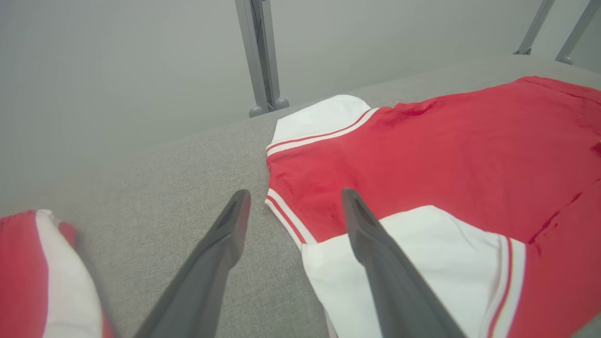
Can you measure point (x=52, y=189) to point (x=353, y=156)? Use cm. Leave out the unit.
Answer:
34.8
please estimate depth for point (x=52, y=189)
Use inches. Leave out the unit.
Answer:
10.2
